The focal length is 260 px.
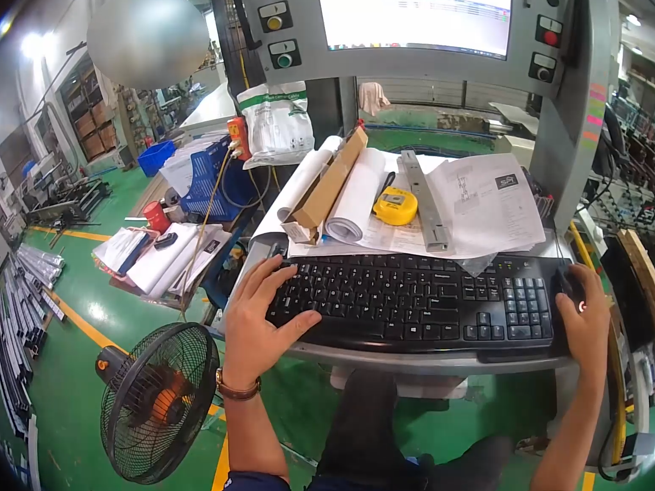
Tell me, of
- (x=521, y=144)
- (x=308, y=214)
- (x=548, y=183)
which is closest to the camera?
(x=308, y=214)

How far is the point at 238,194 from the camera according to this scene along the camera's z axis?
98.7 cm

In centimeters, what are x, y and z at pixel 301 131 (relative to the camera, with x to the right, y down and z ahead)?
(-8.0, -33.4, 71.9)

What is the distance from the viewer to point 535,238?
0.264m

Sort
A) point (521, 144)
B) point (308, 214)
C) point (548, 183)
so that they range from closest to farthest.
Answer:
point (308, 214) → point (548, 183) → point (521, 144)

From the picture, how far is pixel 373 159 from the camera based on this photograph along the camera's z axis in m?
0.469

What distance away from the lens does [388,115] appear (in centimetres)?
345.6

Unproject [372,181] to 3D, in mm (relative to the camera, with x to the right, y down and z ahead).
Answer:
(77, -110, 436)

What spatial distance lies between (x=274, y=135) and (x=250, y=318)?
22.53 inches

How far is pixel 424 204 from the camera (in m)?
0.406

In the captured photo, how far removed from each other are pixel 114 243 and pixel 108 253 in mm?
67

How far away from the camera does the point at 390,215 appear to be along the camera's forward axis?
0.398 m

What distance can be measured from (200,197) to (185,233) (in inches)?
6.85

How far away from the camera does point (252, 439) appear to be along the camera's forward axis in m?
0.297

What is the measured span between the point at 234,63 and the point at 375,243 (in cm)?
74.1

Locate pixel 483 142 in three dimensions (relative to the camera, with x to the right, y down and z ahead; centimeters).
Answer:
(227.8, -154.2, 313.8)

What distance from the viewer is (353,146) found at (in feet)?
1.619

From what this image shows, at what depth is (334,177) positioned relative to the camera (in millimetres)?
406

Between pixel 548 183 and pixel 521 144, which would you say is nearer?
pixel 548 183

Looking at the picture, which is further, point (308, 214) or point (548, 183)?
point (548, 183)

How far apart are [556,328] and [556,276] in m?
0.099

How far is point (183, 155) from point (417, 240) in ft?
2.975
